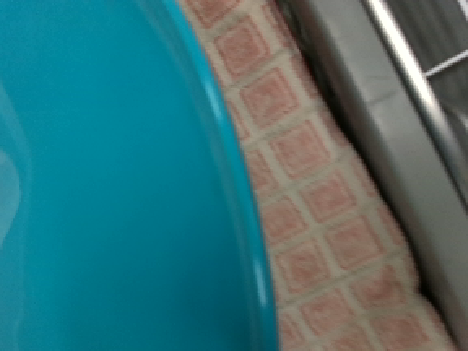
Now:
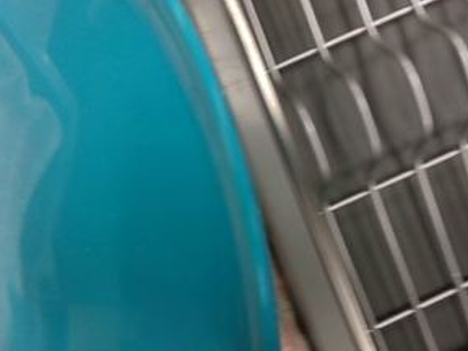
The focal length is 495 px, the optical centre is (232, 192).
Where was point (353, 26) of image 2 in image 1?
out of view
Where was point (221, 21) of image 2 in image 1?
[362, 20]
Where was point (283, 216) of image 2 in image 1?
[465, 271]
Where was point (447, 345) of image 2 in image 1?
out of view
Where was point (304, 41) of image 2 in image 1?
[456, 39]
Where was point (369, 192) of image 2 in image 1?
out of view
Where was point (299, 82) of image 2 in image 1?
[454, 90]
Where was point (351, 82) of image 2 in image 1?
out of view
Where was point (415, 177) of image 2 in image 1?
out of view
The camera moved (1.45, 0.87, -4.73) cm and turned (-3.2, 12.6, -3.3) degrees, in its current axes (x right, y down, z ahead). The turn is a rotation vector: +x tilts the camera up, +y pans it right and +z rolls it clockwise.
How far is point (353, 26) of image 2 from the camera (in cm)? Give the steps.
In image 1: out of view, so can't triangulate
Estimated depth ~ 31.2 cm
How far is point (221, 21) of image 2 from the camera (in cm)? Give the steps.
In image 1: (362, 20)
Lens distortion: small
With the camera's turn undone = (362, 20) rotated by (3.2, -12.6, 3.3) degrees = (262, 0)
Disparity in x = 262 - 221 = 41 px
Pixels from centre = 262 - 232 = 30 px
Depth = (focal length * move right - pixels from centre * move ahead) / disparity = (495 * 1.45 - 30 * (-4.73)) / 41 = (717.75 - (-141.9)) / 41 = 859.65 / 41 = 21.0 cm
